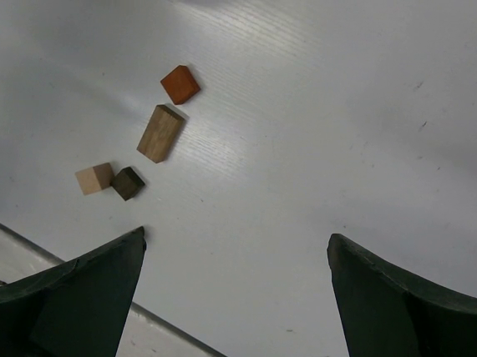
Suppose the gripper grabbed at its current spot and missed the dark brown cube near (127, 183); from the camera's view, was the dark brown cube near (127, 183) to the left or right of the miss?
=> left
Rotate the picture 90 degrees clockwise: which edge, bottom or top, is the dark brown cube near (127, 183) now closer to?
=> top
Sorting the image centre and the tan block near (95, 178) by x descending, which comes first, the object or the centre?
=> the centre
